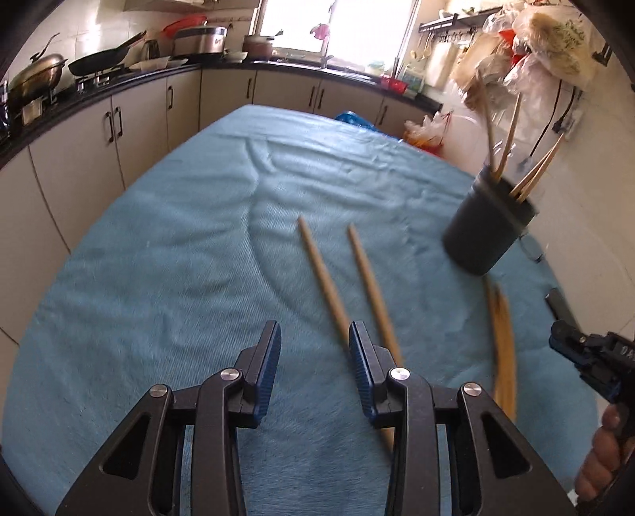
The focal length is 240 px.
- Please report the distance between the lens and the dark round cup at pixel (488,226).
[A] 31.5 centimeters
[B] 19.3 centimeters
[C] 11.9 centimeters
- B
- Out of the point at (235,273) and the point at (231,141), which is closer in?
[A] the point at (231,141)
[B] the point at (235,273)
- B
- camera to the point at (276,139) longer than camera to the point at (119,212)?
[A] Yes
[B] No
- A
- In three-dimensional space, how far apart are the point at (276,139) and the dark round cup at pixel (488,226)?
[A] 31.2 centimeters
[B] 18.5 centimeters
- A
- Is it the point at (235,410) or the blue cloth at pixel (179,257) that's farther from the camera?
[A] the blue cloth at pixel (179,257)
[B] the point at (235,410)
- A
